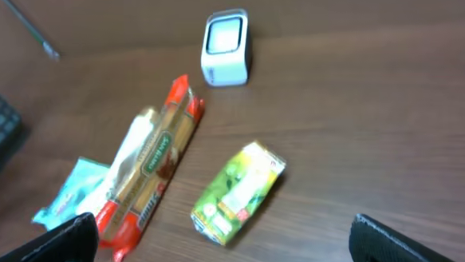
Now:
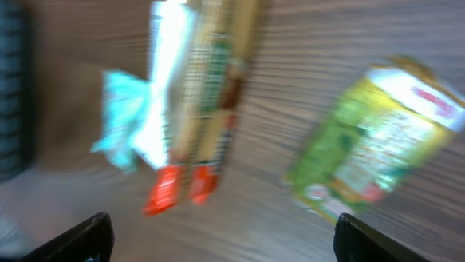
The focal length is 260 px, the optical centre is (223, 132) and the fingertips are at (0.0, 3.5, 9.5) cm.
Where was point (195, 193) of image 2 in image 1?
[123, 236]
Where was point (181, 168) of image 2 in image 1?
[117, 206]
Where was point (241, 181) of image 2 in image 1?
[159, 237]
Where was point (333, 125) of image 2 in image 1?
[223, 175]
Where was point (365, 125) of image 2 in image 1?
[240, 175]
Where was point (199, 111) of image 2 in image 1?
[143, 170]
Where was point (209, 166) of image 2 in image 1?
[138, 217]
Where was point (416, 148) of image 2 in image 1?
[263, 185]
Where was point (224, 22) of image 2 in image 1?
[171, 126]
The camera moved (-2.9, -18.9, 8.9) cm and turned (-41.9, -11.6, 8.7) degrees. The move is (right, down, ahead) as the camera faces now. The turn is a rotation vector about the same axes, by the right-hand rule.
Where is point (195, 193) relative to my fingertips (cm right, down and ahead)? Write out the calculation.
Match in image 1: (123, 236)
Lens distortion: small
Corrected for the turn = (123, 236) rotated by (41.9, 11.6, -8.7) degrees = (184, 46)
Shift in y = 46 - 193 = -147 px
Pixels from centre = 46 - 132 = -86 px
Depth = (focal length * move down - pixels from centre * move ahead) / shift = (260 * (-18.9) - (-86) * 8.9) / (-147) = (-4914 - (-765.4)) / (-147) = -4148.6 / (-147) = 28.2 cm
Right of the camera = (x - centre x) * depth / focal length = (195 - 223) * 28.2 / 260 = -3.0 cm
Down from the camera = (y - centre y) * depth / focal length = (193 - 132) * 28.2 / 260 = 6.6 cm
Offset = (right, down, depth) - fingertips = (-3.0, 6.6, 28.2) - (0.0, 3.5, 9.5) = (-3.0, 3.1, 18.7) cm
Between the fingers? no
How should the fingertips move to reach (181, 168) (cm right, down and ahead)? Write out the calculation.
Match in image 1: (117, 206)
Lens distortion: small
Corrected for the turn = (117, 206) rotated by (41.9, 11.6, -8.7) degrees = (170, 19)
Shift in y = 19 - 168 = -149 px
Pixels from centre = 19 - 132 = -113 px
Depth = (focal length * move down - pixels from centre * move ahead) / shift = (260 * (-18.9) - (-113) * 8.9) / (-149) = (-4914 - (-1005.7)) / (-149) = -3908.3 / (-149) = 26.2 cm
Right of the camera = (x - centre x) * depth / focal length = (181 - 223) * 26.2 / 260 = -4.2 cm
Down from the camera = (y - centre y) * depth / focal length = (168 - 132) * 26.2 / 260 = 3.6 cm
Offset = (right, down, depth) - fingertips = (-4.2, 3.6, 26.2) - (0.0, 3.5, 9.5) = (-4.2, 0.1, 16.7) cm
Between the fingers? no
